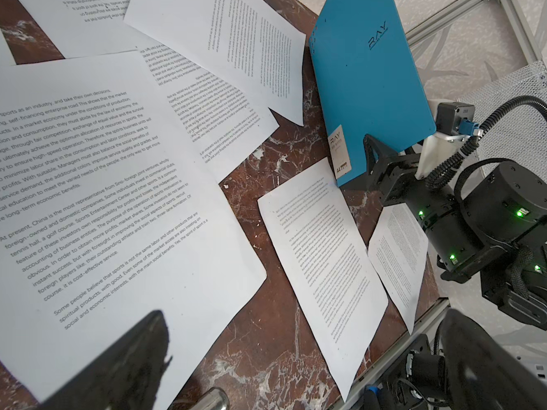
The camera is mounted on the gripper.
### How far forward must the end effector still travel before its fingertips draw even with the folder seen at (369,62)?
Roughly 374 mm.

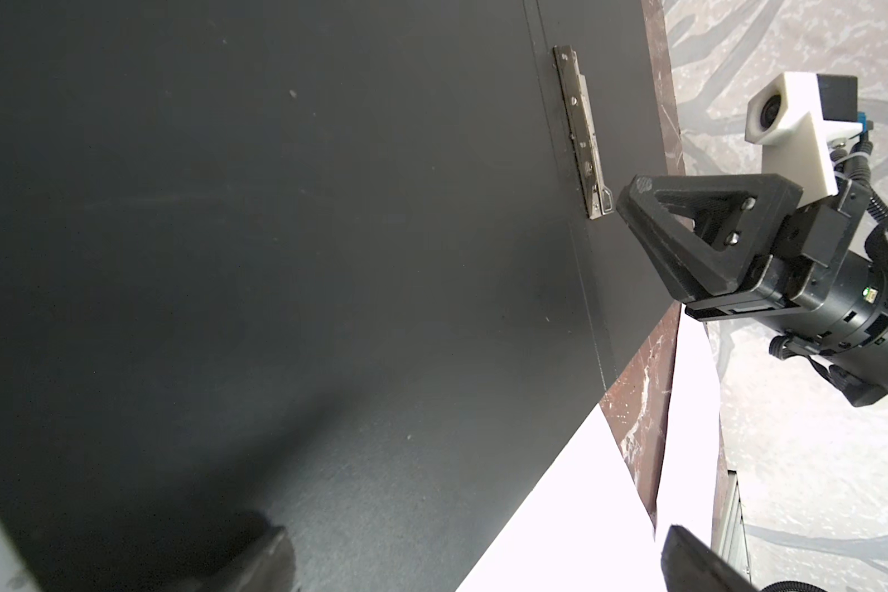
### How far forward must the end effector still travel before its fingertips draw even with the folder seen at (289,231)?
Roughly 44 mm.

